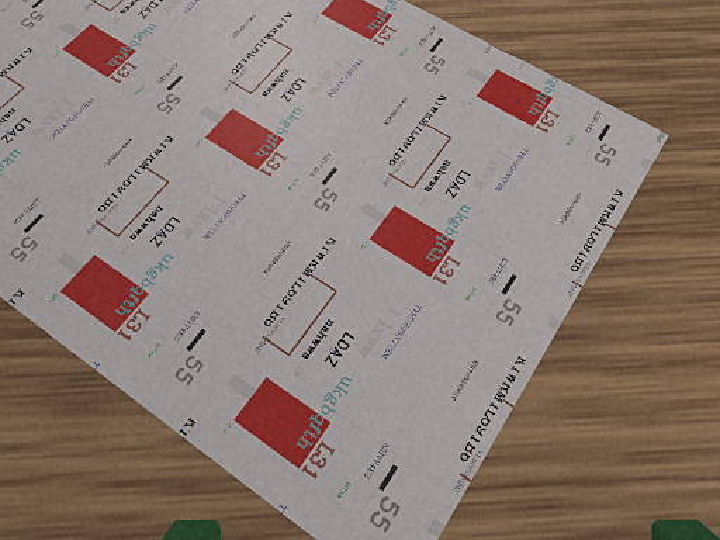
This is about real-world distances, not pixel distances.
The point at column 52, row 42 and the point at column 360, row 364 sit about 20.3 cm from each other.
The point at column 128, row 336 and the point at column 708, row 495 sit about 20.6 cm from each other.
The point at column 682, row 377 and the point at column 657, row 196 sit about 7.4 cm from each other.
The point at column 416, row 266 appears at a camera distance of 21.9 cm.
